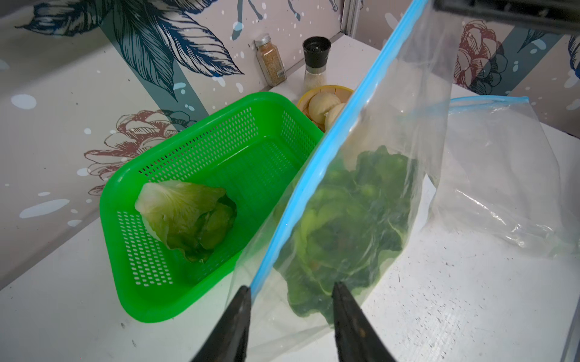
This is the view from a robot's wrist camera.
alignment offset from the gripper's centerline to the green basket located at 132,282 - 8.5 in left / 6.3 in down.
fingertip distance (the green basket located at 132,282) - 11.7 in.
